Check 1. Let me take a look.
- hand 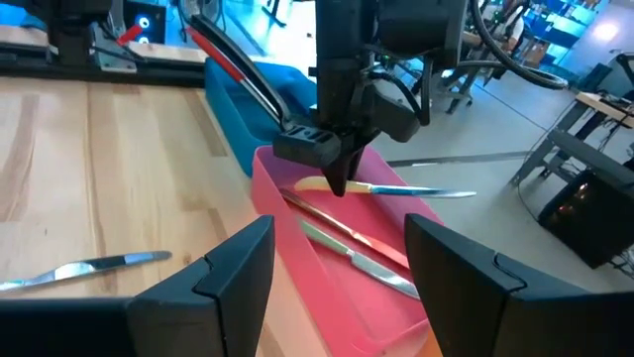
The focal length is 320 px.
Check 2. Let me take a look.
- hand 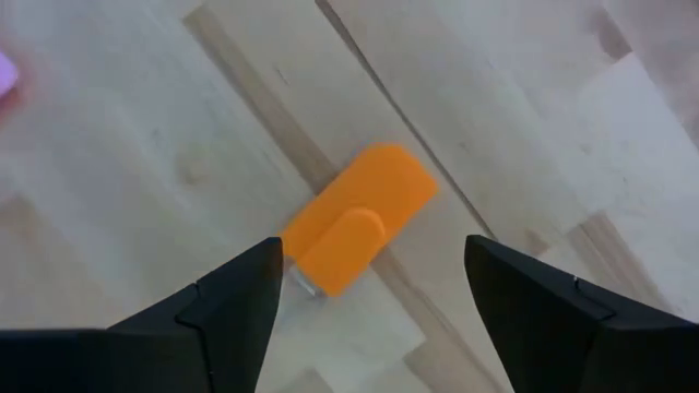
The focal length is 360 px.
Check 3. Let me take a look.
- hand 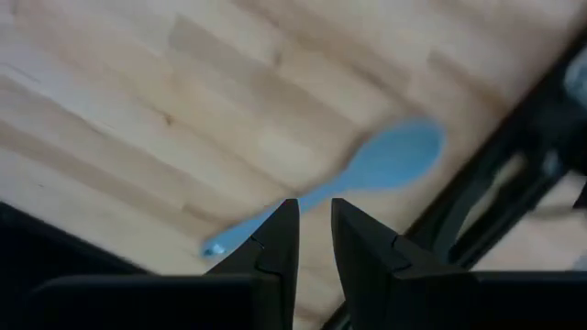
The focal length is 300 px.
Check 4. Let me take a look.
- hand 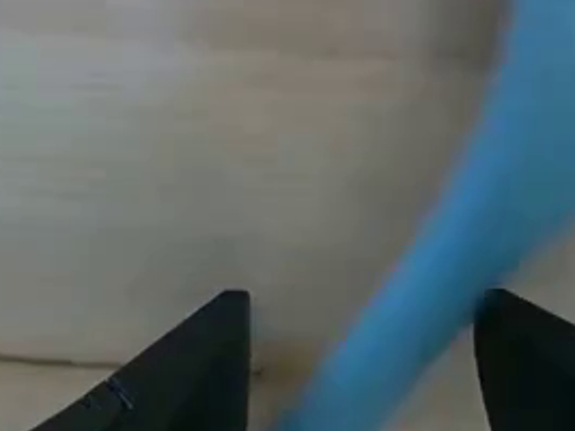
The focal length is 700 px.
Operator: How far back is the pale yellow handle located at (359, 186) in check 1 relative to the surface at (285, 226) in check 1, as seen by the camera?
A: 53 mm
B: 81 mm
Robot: A
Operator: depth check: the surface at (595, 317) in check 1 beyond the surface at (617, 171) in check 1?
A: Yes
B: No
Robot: B
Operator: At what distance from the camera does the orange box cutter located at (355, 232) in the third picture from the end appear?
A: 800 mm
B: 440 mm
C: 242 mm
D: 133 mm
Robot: D
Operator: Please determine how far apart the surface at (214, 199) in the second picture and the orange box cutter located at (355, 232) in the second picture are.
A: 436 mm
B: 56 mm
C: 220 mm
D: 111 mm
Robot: B
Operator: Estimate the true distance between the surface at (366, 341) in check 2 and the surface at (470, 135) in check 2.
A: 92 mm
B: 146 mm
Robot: A
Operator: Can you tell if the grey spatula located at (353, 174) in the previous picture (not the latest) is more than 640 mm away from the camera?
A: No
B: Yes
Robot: A
